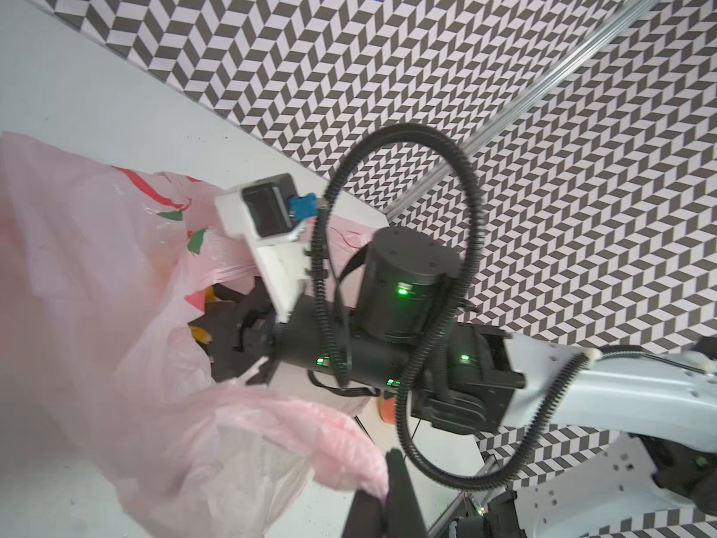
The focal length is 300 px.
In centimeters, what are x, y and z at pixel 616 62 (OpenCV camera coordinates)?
(57.2, -42.7, 67.4)

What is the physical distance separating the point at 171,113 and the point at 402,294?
47.1cm

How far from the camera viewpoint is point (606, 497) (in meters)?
0.318

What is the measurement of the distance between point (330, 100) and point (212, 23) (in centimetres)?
22.2

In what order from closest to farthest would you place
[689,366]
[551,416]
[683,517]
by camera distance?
[551,416], [689,366], [683,517]

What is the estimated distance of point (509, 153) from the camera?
0.797 m

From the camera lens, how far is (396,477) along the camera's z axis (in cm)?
7.1

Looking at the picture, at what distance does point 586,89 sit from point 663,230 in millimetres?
345

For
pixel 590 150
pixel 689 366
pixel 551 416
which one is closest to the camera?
pixel 551 416

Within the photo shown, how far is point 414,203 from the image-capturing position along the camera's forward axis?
961mm

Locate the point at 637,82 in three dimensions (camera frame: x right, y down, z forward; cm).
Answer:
(59.7, -37.5, 64.6)

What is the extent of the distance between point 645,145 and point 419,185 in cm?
51.3

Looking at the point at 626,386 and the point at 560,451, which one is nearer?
the point at 626,386

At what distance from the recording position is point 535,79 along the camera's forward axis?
742 mm

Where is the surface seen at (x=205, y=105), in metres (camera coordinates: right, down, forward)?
(-0.267, -0.265, 0.562)

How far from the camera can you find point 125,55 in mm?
477

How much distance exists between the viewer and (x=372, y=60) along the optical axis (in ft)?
1.955

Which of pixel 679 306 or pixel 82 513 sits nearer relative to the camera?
pixel 82 513

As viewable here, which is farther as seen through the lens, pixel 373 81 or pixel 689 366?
pixel 373 81

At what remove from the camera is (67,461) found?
215 mm

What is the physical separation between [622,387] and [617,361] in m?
0.025

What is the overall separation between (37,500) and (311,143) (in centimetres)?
65.1

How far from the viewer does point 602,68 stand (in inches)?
27.12
